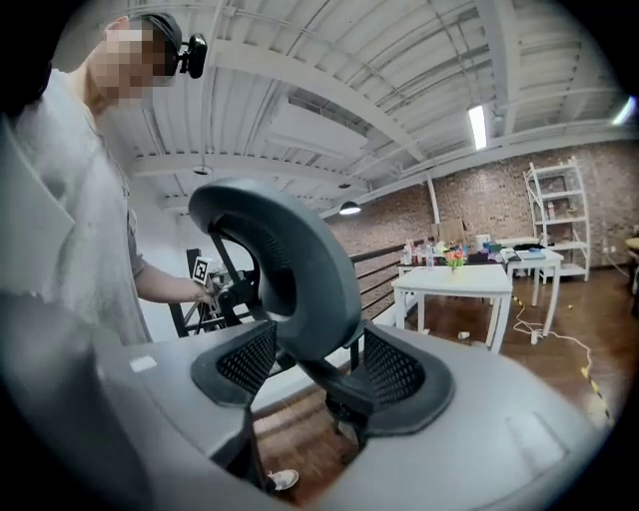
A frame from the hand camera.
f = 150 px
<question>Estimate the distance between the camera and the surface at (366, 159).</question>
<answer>about 2.96 m</answer>
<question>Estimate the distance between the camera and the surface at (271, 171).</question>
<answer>about 2.63 m</answer>
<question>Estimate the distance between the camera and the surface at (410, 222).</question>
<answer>about 3.59 m</answer>
